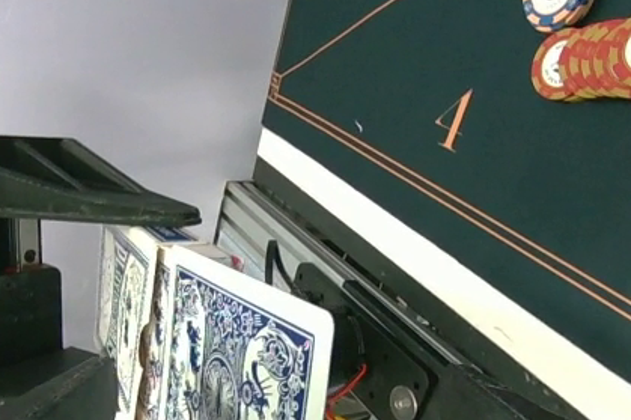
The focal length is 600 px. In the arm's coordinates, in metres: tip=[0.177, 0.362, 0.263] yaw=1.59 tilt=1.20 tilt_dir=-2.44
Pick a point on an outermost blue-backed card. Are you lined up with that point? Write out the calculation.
Outermost blue-backed card: pixel (249, 345)
Spot straight below the gripper: (278, 372)
Gap right in the image ≈ 0.012 m, after correcting for the viewing angle (in raw pixels, the point is left of the landing spot)
Gap up in the image ≈ 0.009 m
Image right, in the arm's axes = (cos(yaw), sin(yaw)) = (cos(1.59), sin(1.59)) = (-0.019, 1.000)
Image up, in the arm's axes = (-sin(yaw), cos(yaw)) = (-1.000, -0.019)
Move = gap right · image right + gap up · image up = 0.012 · (-0.019, 1.000) + 0.009 · (-1.000, -0.019) = (-0.009, 0.012) m
Goal = tip + move = (0.177, 0.362) + (-0.009, 0.012) = (0.168, 0.374) m
Distance to move = √((-0.009)² + 0.012²) = 0.015 m
Lined up (within 0.02 m)? 0.015 < 0.02, so yes
